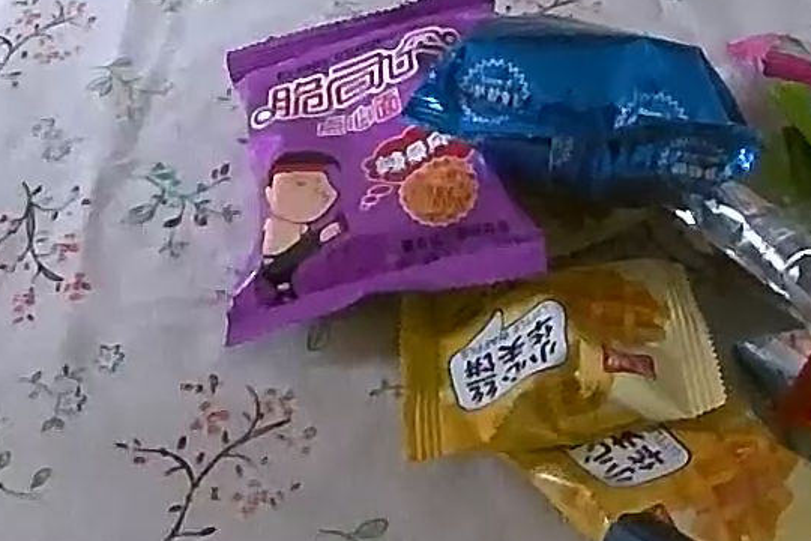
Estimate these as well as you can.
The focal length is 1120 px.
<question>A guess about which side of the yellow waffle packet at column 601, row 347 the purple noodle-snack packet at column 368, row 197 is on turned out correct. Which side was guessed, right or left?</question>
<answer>left</answer>
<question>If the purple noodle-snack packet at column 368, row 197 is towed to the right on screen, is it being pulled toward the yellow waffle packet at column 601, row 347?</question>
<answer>yes</answer>
